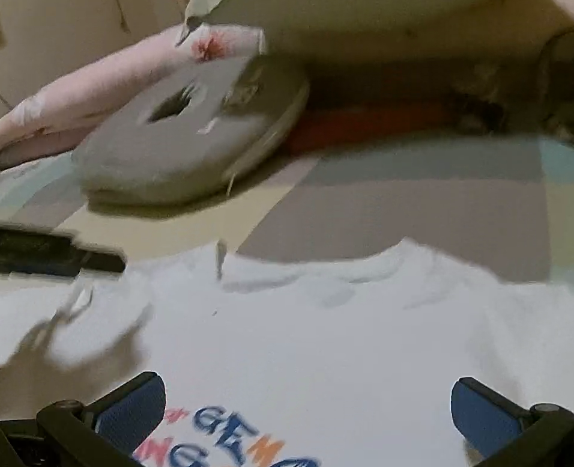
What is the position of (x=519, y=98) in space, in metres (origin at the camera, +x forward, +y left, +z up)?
(0.509, -0.298, 0.182)

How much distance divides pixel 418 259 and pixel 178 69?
579mm

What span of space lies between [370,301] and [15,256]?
21.7 centimetres

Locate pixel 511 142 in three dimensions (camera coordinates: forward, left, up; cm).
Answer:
(41.6, -22.9, 9.9)

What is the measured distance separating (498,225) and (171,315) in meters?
0.25

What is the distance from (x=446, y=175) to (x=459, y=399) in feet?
1.01

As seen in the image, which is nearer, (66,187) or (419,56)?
(419,56)

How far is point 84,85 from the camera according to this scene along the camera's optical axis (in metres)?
0.86

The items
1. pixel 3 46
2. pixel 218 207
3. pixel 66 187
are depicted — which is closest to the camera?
pixel 218 207

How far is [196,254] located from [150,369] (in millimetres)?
118

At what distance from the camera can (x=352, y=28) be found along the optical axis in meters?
0.51

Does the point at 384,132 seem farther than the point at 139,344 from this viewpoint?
Yes

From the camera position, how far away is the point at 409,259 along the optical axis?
0.28 metres

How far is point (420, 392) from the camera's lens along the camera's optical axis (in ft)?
0.65

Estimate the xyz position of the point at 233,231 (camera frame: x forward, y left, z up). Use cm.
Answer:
(40.5, 4.9, 0.2)

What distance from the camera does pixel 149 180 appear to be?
0.47m

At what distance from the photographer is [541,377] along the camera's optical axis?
18.1 cm

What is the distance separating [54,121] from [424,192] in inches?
36.72

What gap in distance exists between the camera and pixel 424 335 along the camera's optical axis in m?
0.23

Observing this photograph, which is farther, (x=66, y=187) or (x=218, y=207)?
(x=66, y=187)

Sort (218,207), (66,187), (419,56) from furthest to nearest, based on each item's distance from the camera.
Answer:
(66,187)
(419,56)
(218,207)

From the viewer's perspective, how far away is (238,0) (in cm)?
43.2

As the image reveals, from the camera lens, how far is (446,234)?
31.2cm
